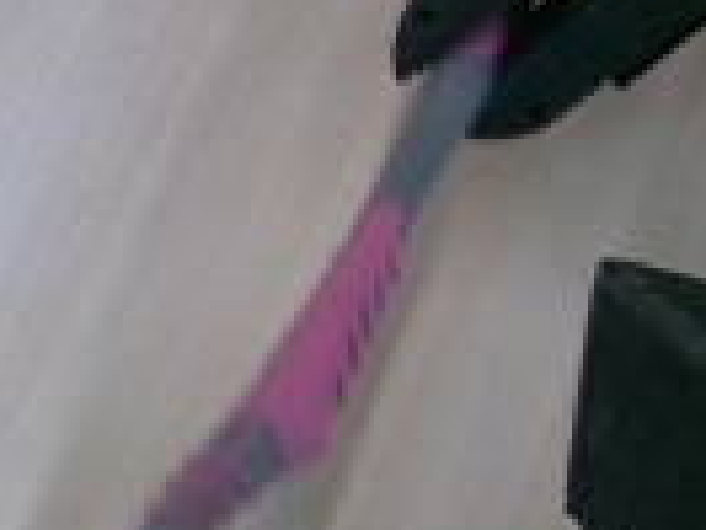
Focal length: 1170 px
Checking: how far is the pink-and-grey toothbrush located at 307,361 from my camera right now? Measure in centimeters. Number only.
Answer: 19.5
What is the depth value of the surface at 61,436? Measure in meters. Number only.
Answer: 0.187
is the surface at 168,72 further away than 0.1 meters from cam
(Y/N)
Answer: Y
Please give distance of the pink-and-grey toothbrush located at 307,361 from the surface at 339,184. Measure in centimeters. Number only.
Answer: 3.3
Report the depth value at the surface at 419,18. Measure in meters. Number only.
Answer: 0.172
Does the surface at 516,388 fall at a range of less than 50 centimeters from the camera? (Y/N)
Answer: Y
